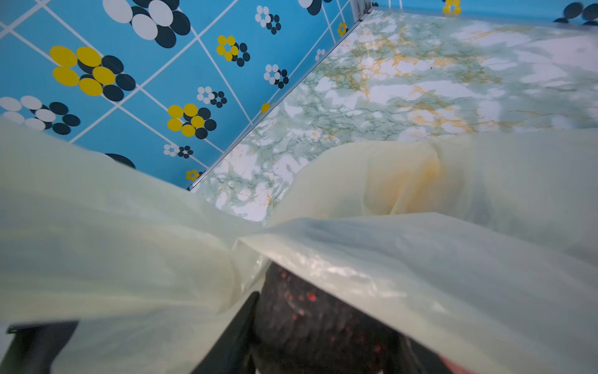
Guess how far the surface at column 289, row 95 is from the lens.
About 0.501 meters.
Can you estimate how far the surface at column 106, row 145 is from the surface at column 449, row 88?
About 0.646 meters.
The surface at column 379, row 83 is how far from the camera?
About 0.399 meters.
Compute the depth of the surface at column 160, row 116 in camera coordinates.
About 0.449 meters.
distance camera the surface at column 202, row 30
About 0.416 meters.
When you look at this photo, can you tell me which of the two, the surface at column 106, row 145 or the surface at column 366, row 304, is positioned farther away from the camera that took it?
The surface at column 106, row 145.
